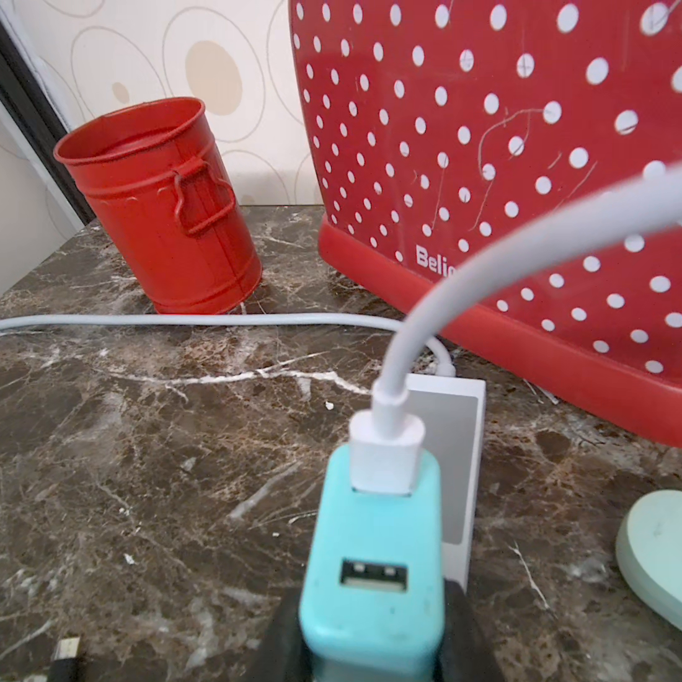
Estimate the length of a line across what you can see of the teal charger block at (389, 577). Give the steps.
Actual span: about 2.5 cm
Opposite edges: (306, 571), (443, 582)
Apparent span = sqrt((443 - 306)^2 + (582 - 571)^2) = 137 px
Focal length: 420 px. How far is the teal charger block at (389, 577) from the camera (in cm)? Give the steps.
Distance from the camera = focal length * actual span / apparent span = 420 * 2.5 / 137 = 7.7 cm
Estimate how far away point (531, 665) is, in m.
0.152
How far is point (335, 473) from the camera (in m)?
0.091
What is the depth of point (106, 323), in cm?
32.7
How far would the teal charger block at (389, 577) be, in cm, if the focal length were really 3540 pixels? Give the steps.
Distance from the camera = focal length * actual span / apparent span = 3540 * 2.5 / 137 = 64.6 cm
